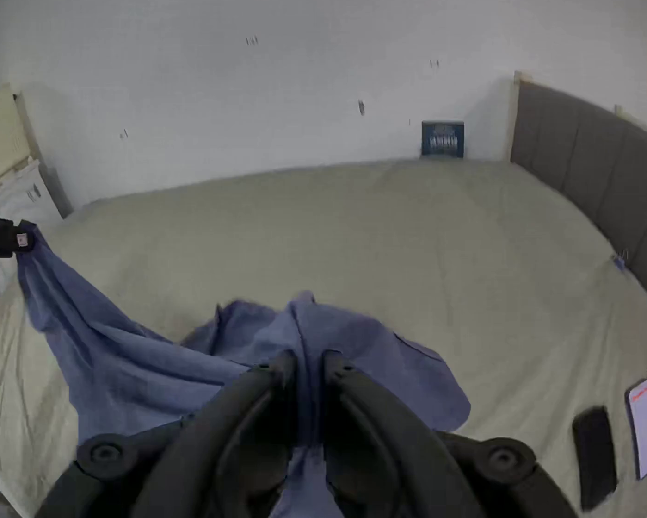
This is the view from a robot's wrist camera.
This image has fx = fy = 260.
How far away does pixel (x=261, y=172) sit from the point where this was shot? Estimated at 89.7 cm.
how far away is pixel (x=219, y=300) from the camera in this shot It's roughly 44.5 cm from the lens.
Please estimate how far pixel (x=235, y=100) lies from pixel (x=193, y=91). I'd say 16.7 cm.
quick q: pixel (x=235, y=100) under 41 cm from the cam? nope
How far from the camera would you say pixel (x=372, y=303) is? Maybe 40.9 cm.
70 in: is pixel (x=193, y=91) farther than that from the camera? nope
